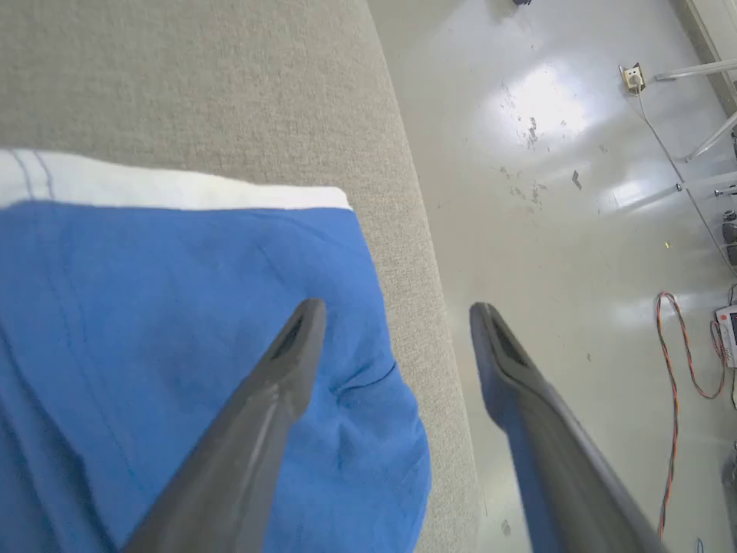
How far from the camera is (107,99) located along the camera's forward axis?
0.478 feet

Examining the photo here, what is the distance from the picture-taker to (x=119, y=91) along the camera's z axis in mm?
149

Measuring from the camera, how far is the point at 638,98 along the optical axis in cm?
166.3

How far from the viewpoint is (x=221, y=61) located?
0.588 feet

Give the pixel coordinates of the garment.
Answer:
(144, 339)

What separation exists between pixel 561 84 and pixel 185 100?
4.932 feet

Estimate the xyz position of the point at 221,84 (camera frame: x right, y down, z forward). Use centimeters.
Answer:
(-6.8, -8.9, 17.6)

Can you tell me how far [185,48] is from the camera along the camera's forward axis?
0.558 ft

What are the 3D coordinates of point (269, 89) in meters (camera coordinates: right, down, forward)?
(-0.050, -0.094, 0.191)

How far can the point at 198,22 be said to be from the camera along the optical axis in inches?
6.96

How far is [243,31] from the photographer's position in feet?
0.627

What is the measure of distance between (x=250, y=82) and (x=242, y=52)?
0.017 meters

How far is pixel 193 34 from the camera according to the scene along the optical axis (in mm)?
174
